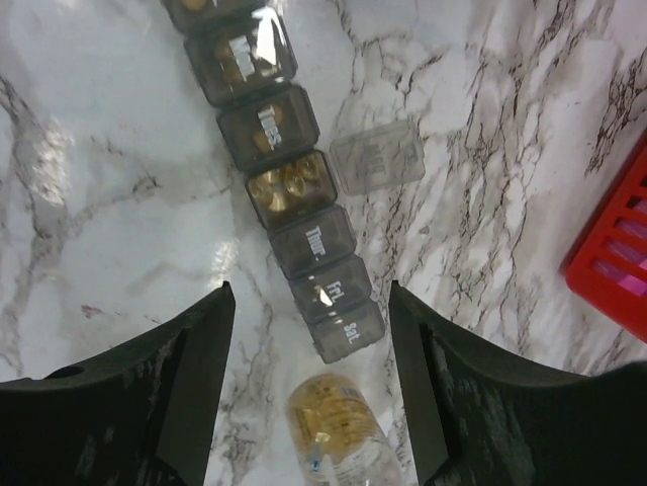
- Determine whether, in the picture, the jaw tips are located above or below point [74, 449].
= above
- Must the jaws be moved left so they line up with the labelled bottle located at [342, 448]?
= no
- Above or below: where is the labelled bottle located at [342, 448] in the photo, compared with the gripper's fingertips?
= below
